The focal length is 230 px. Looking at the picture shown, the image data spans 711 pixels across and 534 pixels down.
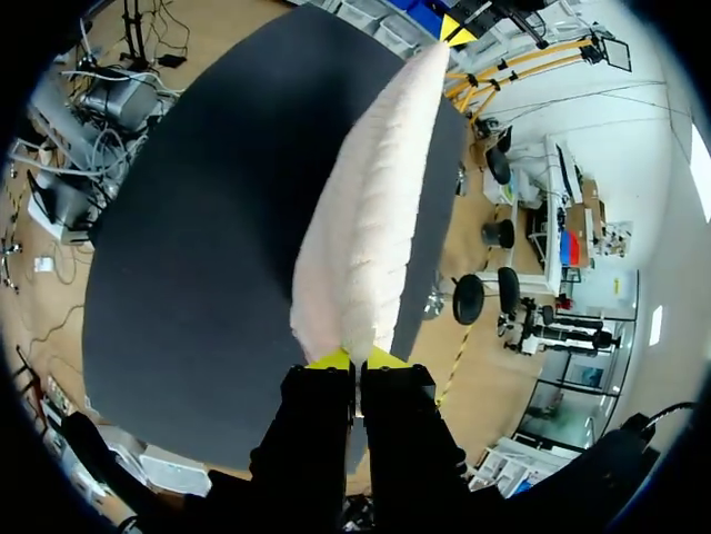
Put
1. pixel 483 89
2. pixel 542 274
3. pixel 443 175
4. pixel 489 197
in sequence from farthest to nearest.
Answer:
pixel 542 274 → pixel 489 197 → pixel 483 89 → pixel 443 175

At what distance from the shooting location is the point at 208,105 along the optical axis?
0.289 meters

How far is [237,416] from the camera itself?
1.050 ft

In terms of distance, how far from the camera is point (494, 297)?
1.969 m

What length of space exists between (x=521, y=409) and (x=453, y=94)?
180.06 inches

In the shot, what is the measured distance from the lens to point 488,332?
1.926 metres

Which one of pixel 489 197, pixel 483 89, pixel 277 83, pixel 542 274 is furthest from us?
pixel 542 274

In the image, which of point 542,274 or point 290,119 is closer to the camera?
point 290,119

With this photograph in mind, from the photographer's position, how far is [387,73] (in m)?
0.482

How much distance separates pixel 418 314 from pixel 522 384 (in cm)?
356.0

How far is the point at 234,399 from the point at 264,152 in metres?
0.441

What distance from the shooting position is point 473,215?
174.5 cm

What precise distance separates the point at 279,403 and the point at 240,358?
116 mm

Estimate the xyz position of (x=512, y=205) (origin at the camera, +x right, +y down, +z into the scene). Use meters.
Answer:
(1.435, -0.563, 1.828)

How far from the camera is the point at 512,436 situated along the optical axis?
2.674 meters

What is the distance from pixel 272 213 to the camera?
1.201ft

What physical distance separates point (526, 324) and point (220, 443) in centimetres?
263.9

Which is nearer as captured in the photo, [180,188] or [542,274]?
[180,188]

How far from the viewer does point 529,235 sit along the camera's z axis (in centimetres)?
226.8

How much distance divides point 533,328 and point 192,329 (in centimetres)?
276.6

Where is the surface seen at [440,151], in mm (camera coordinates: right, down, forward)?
(216, -307, 559)

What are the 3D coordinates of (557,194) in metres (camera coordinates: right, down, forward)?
(1.600, -0.577, 1.343)

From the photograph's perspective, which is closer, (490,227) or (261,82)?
(261,82)
